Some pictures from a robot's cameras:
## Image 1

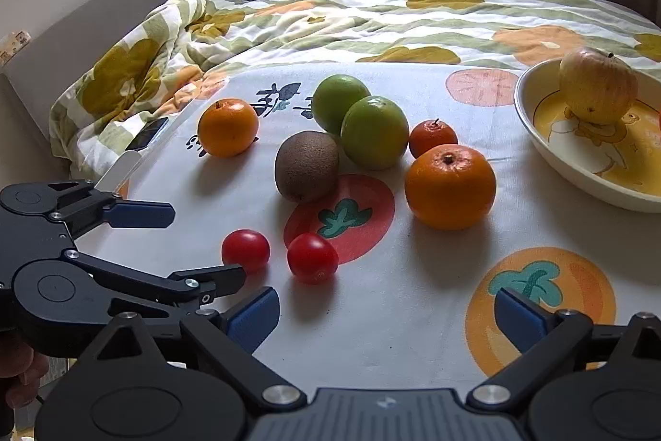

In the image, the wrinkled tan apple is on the right.
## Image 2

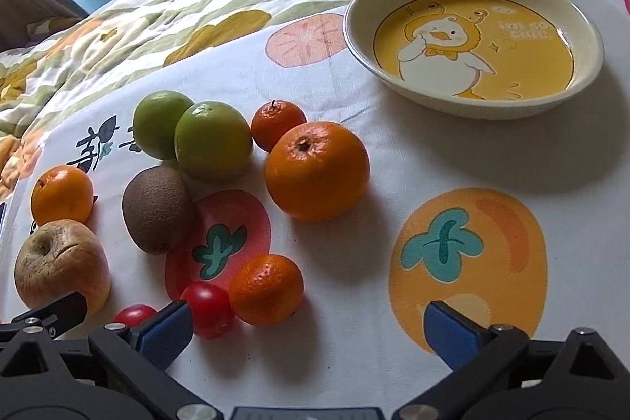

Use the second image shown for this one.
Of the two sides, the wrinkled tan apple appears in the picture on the left.
